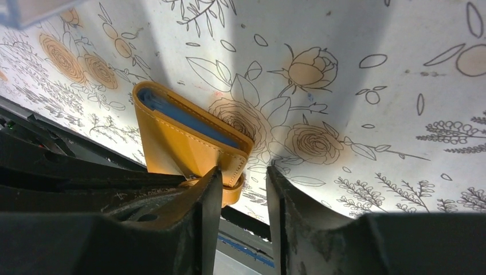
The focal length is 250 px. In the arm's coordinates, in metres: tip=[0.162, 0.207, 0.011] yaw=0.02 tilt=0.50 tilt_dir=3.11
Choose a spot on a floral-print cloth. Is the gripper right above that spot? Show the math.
Floral-print cloth: at (373, 86)
Spot straight below the gripper: (244, 170)
Gap right in the picture ≈ 0.047 m
Gap up in the picture ≈ 0.073 m
Picture right, in the arm's axes = (cos(yaw), sin(yaw)) = (cos(0.02), sin(0.02)) = (1.000, 0.020)
Picture up, in the arm's axes = (-sin(yaw), cos(yaw)) = (-0.020, 1.000)
Move = gap right × picture right + gap up × picture up = 0.047 × (1.000, 0.020) + 0.073 × (-0.020, 1.000) = (0.046, 0.074) m
Target = tip + move = (0.162, 0.207) + (0.046, 0.074) = (0.208, 0.281) m
Length of the move = √(0.046² + 0.074²) = 0.087 m
Lined up (within 0.02 m)? 0.087 ≥ 0.02, so no
